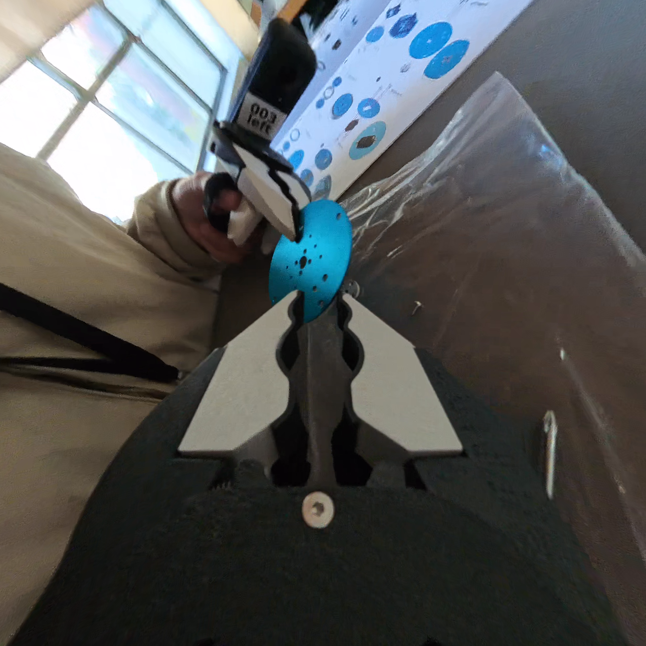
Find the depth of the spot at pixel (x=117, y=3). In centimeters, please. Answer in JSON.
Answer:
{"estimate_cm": 259.8}
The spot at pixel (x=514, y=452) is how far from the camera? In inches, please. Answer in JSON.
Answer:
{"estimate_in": 2.5}
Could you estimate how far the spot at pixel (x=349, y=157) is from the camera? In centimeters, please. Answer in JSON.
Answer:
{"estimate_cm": 26.5}
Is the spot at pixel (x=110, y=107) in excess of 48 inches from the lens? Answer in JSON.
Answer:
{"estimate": true}
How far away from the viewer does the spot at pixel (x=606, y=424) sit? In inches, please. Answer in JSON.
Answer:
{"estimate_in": 3.8}
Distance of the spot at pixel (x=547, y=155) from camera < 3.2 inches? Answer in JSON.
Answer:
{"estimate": false}
